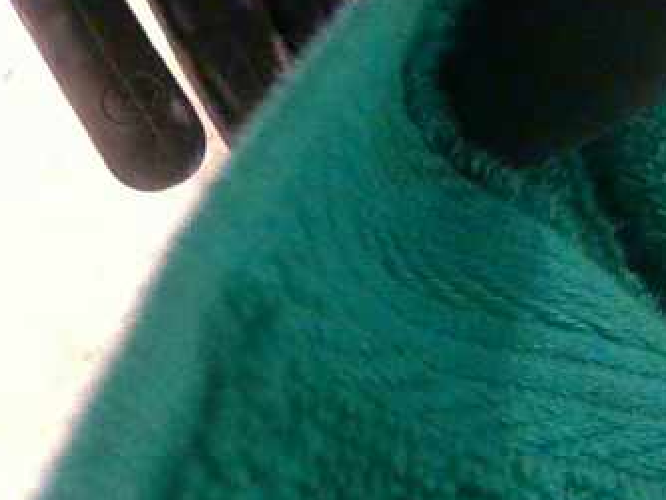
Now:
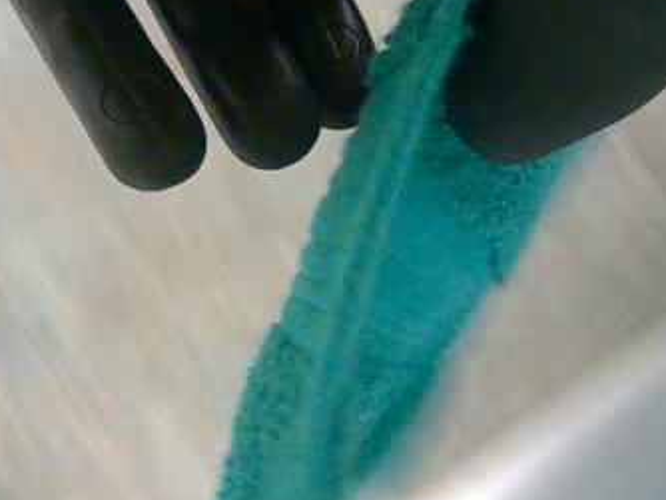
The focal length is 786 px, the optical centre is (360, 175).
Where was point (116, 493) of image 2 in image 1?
out of view
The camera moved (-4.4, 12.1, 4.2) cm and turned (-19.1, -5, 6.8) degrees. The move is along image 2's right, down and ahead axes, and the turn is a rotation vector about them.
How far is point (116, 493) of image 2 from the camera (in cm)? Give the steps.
Same point in image 1: out of view, so can't triangulate
Estimated depth ≈ 56.4 cm
